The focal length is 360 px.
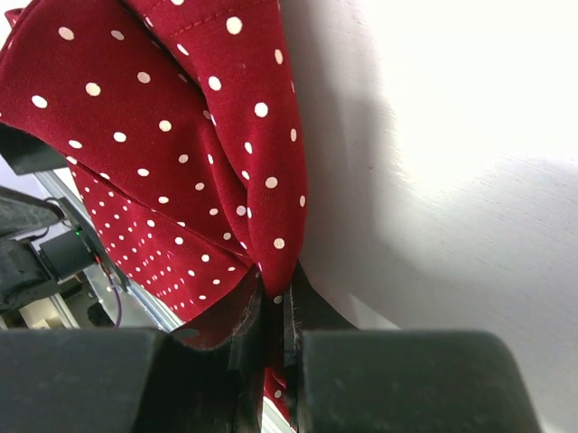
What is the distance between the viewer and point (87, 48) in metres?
0.103

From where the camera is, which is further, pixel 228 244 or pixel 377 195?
pixel 228 244

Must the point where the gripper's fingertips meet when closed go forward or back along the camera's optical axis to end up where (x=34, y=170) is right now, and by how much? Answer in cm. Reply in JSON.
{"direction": "forward", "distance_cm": 15.5}

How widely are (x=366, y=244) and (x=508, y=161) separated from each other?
0.052m

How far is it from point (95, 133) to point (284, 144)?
6.4cm

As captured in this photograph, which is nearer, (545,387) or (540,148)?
(540,148)

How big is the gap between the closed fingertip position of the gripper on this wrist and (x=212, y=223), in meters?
0.032

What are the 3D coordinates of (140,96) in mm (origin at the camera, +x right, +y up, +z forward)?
(-47, 38, 111)

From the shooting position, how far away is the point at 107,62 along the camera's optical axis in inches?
4.16

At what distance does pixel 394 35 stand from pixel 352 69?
0.014 metres

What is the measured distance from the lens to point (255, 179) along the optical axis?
10.0 cm

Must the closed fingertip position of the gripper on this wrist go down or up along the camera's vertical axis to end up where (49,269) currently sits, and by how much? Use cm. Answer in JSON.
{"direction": "down", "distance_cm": 5.1}

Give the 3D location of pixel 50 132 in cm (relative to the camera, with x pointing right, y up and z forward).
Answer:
(-7.8, 2.8, 11.5)

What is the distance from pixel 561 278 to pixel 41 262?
0.579 m

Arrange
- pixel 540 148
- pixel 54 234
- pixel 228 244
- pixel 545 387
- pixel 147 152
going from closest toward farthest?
pixel 540 148 < pixel 545 387 < pixel 147 152 < pixel 228 244 < pixel 54 234

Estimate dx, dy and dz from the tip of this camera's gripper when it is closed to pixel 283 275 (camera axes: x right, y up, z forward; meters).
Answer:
(0.003, 0.001, -0.032)

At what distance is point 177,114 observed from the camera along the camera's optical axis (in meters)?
0.114

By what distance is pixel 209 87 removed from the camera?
0.093 metres

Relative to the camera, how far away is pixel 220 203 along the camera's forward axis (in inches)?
5.32

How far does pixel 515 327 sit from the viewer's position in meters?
0.091

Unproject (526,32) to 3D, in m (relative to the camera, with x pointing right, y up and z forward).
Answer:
(0.041, 0.033, 0.061)

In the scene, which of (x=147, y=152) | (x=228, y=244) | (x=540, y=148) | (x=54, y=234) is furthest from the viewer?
(x=54, y=234)

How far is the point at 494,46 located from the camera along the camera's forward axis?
0.216 ft

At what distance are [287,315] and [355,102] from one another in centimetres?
5.8

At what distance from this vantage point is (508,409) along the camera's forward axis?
3.0cm

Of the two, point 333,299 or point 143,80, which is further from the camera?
point 333,299

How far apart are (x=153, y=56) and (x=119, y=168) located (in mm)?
39
